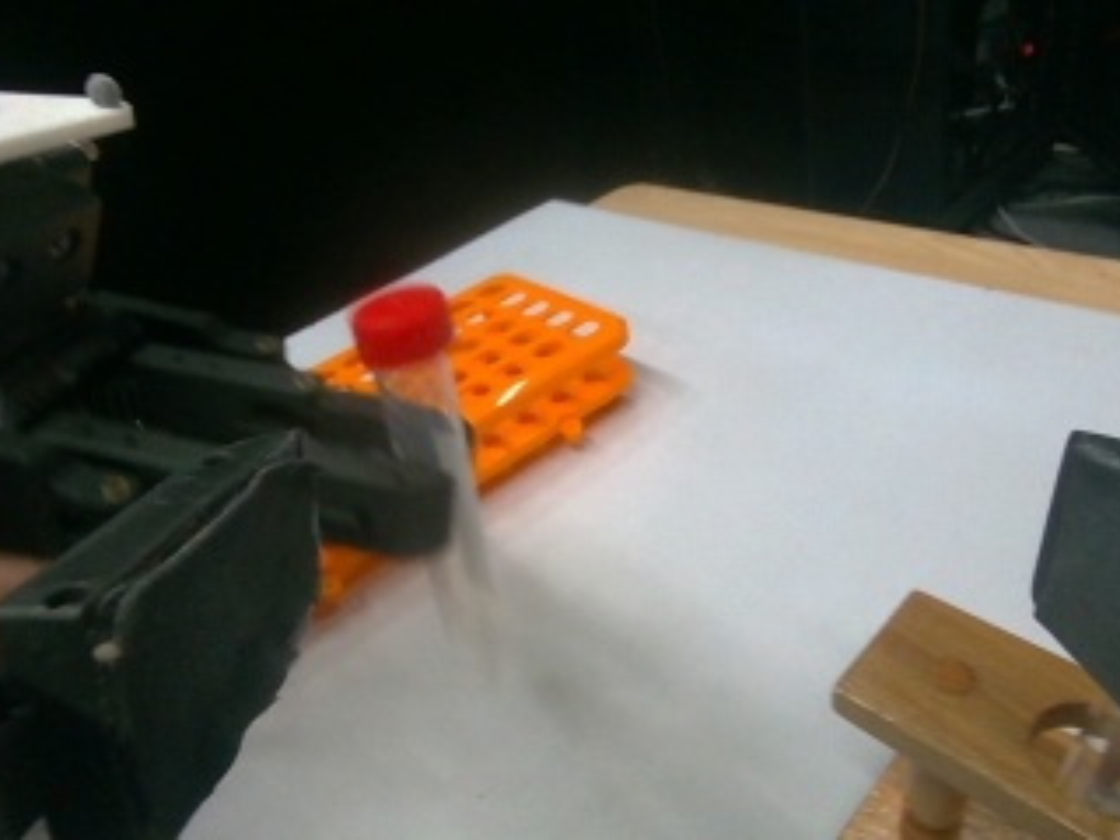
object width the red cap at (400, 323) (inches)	0.8
